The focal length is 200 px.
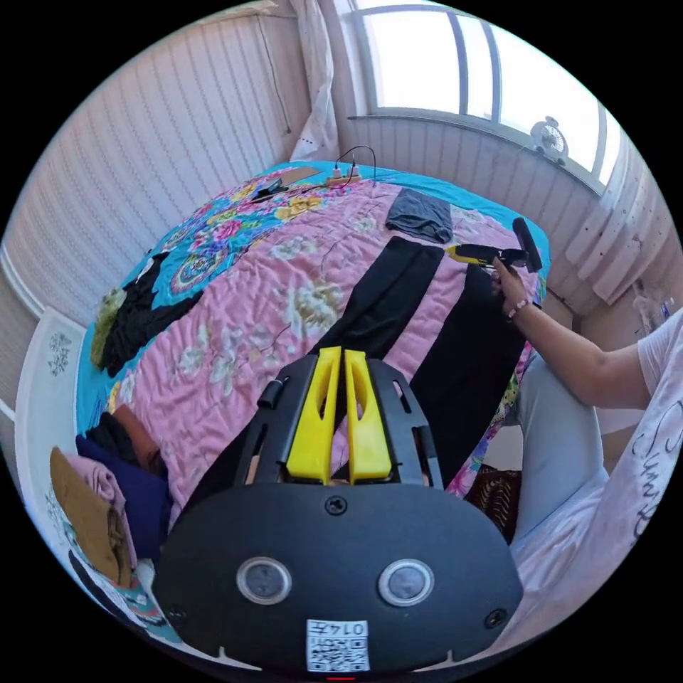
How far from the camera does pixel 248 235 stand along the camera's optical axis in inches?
25.82

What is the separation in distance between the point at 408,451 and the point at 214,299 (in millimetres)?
612

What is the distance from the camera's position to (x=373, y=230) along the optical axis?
55.2cm

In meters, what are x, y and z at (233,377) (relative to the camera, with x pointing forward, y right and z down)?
(0.393, -0.236, 0.063)

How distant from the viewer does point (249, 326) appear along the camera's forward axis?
1.469 ft

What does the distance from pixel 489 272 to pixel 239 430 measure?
69.2cm

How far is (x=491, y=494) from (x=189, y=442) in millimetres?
661

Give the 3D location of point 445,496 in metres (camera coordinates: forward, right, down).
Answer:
(0.046, 0.031, 0.045)

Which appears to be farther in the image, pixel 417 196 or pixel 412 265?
pixel 417 196

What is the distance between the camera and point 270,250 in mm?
559

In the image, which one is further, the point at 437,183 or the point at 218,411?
the point at 437,183

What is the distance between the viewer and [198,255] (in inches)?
26.35

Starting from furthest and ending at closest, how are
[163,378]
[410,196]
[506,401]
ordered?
[410,196] → [163,378] → [506,401]

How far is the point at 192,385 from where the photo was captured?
0.389 m

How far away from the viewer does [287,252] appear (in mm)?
539

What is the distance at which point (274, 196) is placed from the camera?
0.809 metres

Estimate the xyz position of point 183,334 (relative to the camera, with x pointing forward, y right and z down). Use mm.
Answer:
(467, -461, -41)

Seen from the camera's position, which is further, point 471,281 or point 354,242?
point 354,242

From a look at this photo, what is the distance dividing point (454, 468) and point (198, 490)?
0.484 metres

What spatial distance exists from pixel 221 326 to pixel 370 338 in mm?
366

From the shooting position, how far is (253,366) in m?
0.400

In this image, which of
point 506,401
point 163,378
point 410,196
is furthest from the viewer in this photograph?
point 410,196
